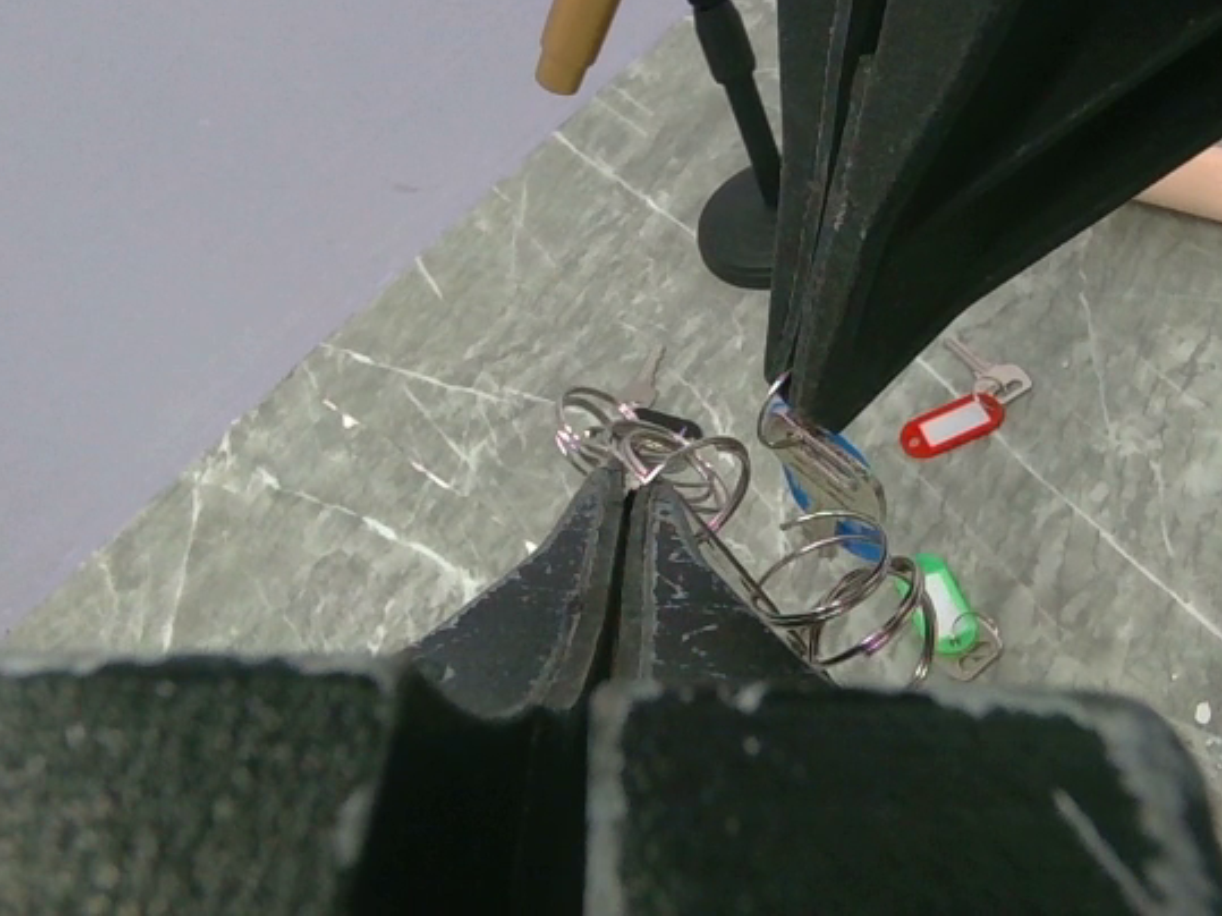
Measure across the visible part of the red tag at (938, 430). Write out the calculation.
Actual size ≈ 4.9 cm
Edge pixels: (902, 446), (1001, 405)
Apparent size = √((1001 − 902)² + (446 − 405)²) = 107 px
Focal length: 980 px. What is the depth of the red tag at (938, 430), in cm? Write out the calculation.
Depth = focal length × actual size ÷ apparent size = 980 × 4.9 ÷ 107 = 44.9 cm
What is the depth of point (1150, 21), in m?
0.118
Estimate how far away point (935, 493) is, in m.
0.438
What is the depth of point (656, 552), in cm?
10.8
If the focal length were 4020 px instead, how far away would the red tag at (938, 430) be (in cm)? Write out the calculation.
Depth = focal length × actual size ÷ apparent size = 4020 × 4.9 ÷ 107 = 184.1 cm
